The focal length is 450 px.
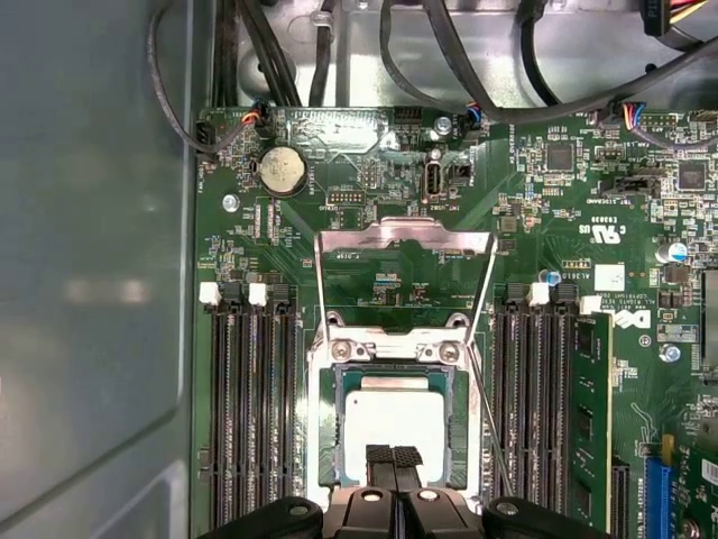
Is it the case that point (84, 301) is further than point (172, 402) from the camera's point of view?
No

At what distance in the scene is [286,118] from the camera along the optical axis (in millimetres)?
200

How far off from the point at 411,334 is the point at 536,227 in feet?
0.241

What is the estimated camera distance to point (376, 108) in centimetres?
19.9

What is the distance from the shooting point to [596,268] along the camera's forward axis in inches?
7.67

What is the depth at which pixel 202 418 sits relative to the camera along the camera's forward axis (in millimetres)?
197

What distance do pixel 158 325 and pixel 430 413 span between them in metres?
0.117

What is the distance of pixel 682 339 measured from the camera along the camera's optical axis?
0.635 feet

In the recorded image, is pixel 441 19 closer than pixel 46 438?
No

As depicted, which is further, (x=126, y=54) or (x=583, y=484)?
(x=583, y=484)

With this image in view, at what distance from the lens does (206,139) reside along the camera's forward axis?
0.630 ft

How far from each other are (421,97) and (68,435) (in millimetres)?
153

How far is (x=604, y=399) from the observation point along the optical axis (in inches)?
6.47

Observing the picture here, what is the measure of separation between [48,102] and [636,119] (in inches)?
7.98

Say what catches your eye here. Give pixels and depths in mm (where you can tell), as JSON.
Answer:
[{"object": "thin locking lever", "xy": [490, 421], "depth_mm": 193}, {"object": "cpu cover", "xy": [404, 235]}]

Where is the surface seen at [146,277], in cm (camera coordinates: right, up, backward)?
(-7.8, -0.1, -16.4)

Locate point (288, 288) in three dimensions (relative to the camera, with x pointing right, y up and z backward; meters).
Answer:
(-0.028, -0.005, -0.185)

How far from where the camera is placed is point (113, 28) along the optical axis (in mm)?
139
